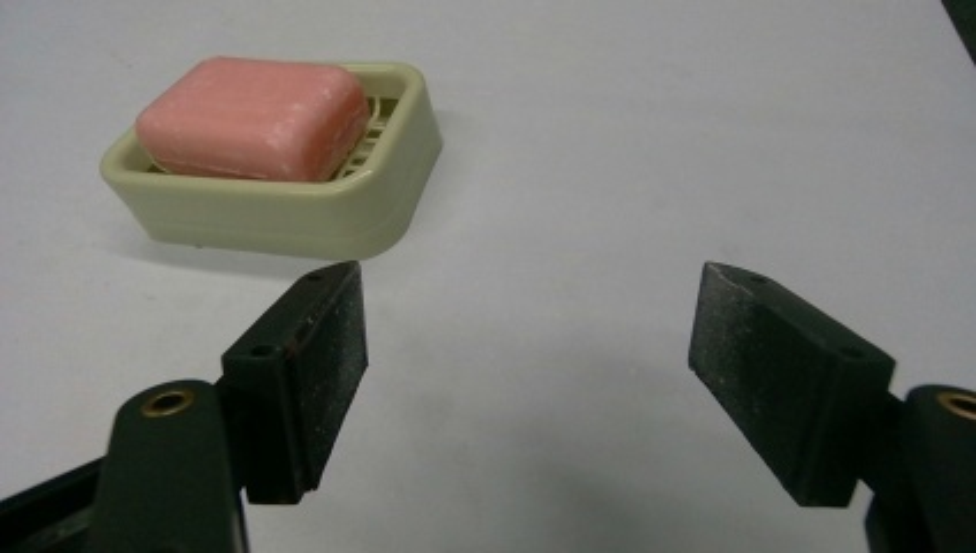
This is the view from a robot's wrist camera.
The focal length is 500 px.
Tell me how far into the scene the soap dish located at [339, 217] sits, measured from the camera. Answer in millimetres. 176 millimetres, roughly.
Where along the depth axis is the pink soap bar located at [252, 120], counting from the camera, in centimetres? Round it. Somewhere near 18 centimetres.
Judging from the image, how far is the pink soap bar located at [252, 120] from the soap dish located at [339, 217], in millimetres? I'd say 48 millimetres.
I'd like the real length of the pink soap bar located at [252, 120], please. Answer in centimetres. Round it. Approximately 8 centimetres.
